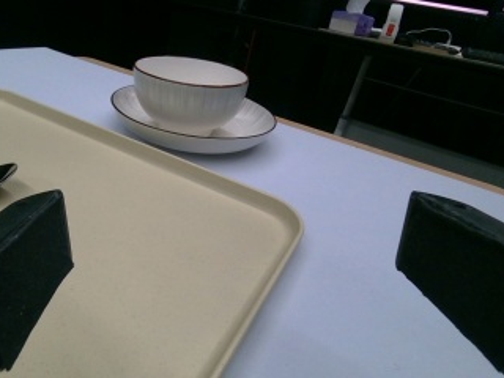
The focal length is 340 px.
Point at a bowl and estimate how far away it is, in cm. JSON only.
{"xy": [189, 88], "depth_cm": 29.2}
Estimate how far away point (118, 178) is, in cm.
27.2
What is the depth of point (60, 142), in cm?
31.1
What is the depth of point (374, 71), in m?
1.526
